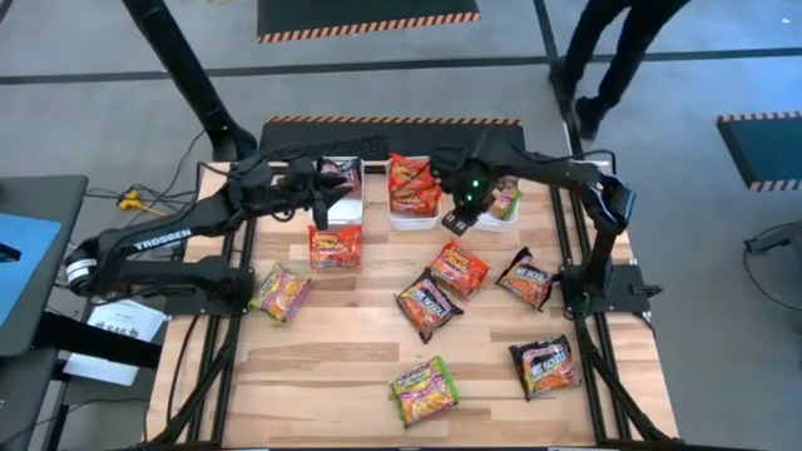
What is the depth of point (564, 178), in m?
0.686
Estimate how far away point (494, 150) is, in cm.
73.4
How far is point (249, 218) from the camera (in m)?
0.781
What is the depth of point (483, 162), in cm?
73.0
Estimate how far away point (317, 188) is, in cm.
85.1
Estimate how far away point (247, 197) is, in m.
0.726
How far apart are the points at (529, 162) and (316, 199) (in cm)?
40.1
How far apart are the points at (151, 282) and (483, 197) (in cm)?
69.6
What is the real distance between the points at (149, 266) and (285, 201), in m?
0.302
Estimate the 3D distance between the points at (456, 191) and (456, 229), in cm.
8.8
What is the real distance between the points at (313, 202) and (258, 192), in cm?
10.2
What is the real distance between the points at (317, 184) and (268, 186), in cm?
13.7
